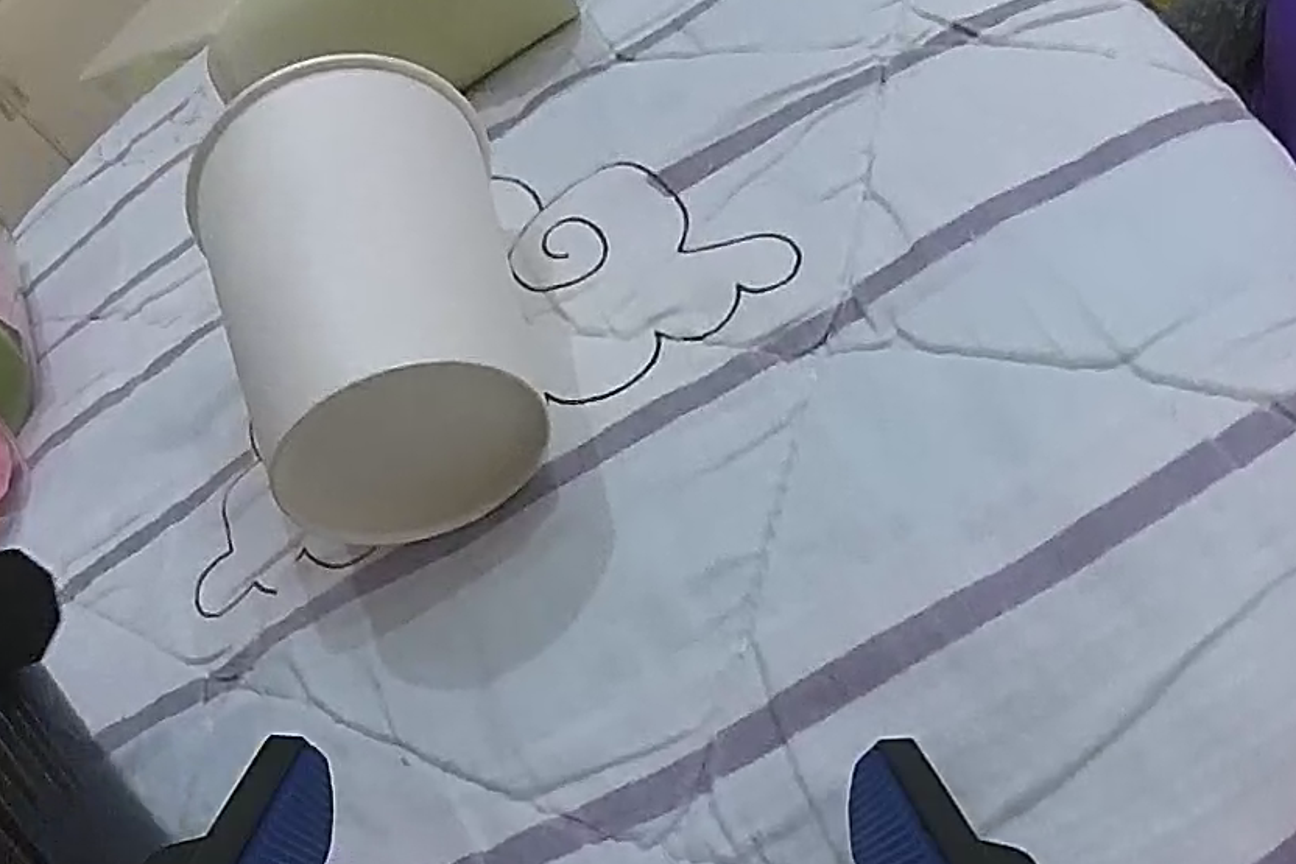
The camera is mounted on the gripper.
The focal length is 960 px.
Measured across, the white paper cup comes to 2.2 inches.
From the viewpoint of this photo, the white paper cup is 6.7 inches away.
